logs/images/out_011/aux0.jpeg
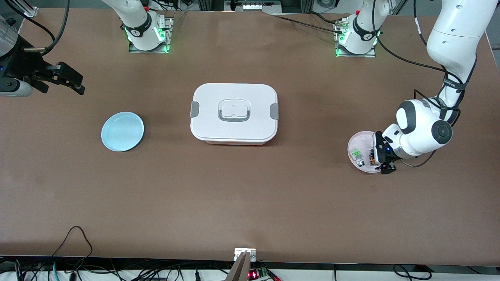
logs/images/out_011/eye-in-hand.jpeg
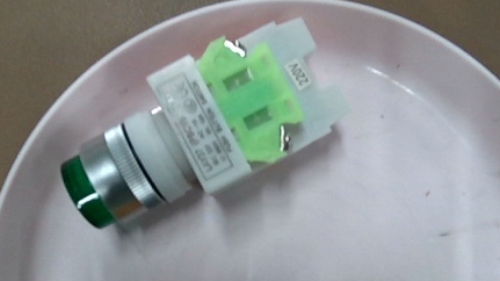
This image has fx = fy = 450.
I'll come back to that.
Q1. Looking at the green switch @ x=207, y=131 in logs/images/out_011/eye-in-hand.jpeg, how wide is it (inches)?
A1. Approximately 1.5 in.

